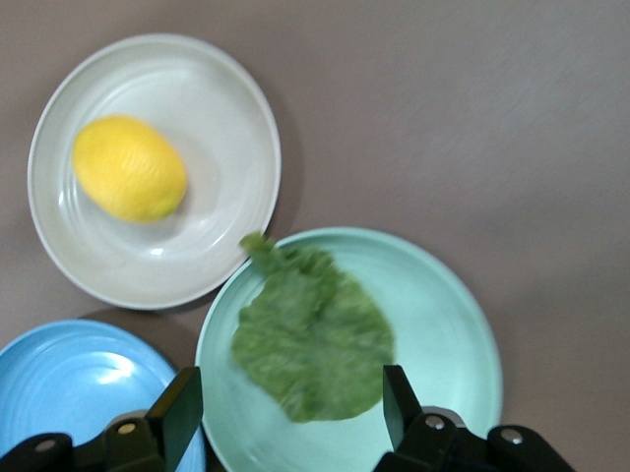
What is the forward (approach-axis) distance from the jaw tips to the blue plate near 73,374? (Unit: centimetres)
I'd say 12.3 cm.
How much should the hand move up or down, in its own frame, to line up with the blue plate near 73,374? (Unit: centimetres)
You'd move 6.0 cm down.
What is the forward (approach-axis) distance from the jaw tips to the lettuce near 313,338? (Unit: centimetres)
I'd say 8.9 cm.
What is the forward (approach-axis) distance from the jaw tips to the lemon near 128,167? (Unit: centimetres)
I'd say 8.0 cm.
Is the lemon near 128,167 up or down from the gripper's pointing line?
It's up in the gripper's frame.
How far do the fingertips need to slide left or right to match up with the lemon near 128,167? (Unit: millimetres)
104 mm left, roughly.
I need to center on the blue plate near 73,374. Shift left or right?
Left, that's it.
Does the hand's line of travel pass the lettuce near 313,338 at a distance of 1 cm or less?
Nope.
